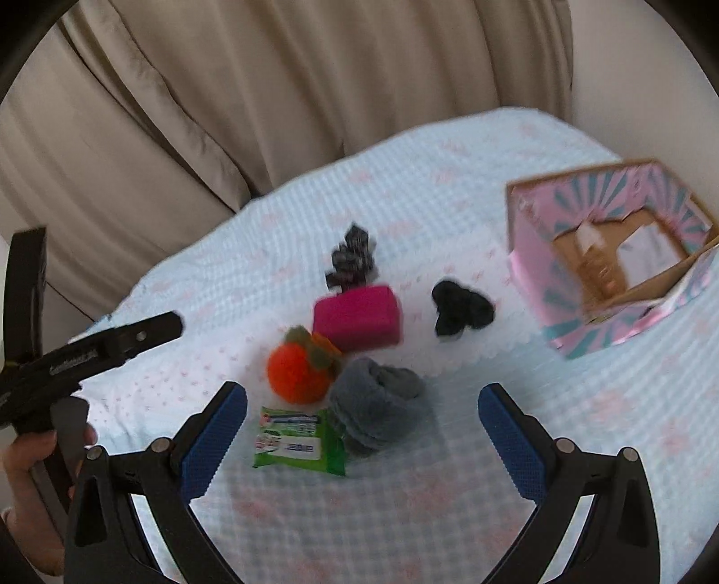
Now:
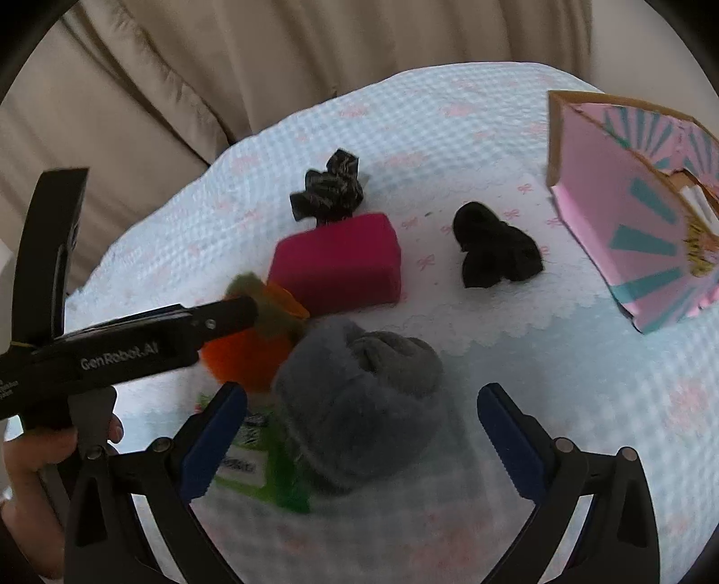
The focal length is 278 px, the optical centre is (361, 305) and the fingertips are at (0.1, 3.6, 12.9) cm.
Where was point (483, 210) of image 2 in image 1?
[451, 285]
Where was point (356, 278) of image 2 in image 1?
[371, 331]
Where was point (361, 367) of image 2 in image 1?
[377, 384]
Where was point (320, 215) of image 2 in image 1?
[344, 284]
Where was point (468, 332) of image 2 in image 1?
[441, 363]
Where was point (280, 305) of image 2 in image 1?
[323, 348]
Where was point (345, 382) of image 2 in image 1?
[369, 392]
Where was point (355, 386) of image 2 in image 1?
[374, 394]
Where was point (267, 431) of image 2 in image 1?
[320, 425]
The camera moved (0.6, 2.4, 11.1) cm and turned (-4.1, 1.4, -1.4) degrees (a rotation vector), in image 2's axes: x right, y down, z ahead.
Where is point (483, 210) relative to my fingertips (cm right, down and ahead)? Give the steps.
Same point in image 1: (451, 285)
Lens distortion: too large to triangulate
Depth by eye ≈ 16.6 cm
Right of the camera ≈ 8.2 cm
Down from the camera ≈ -6.5 cm
Offset = (right, down, depth) − fingertips = (8.2, -6.5, 16.6) − (0.1, 3.6, 12.9) = (8.1, -10.1, 3.7) cm
Between the fingers? no
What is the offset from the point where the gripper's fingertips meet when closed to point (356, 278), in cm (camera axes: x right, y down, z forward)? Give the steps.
Same point in image 1: (371, 331)
Lens distortion: small
Corrected for the turn = (371, 331) rotated by (4.1, -1.4, 1.4) degrees = (364, 311)
Parallax in y = 311 − 278 = 33 px
Pixels from centre = 311 − 305 = 6 px
Depth = (focal length × move down − pixels from centre × move ahead) ÷ parallax = (278 × 2.4 − 6 × 11.1) ÷ 33 = (667.2 − 66.6) ÷ 33 = 600.6 ÷ 33 = 18.2 cm
Right of the camera = (x − centre x) × depth ÷ focal length = (356 − 361) × 18.2 ÷ 278 = -0.3 cm
Down from the camera = (y − centre y) × depth ÷ focal length = (278 − 305) × 18.2 ÷ 278 = -1.8 cm
Offset = (right, down, depth) − fingertips = (-0.3, -1.8, 18.2) − (0.1, 3.6, 12.9) = (-0.4, -5.4, 5.3) cm
Between the fingers? no
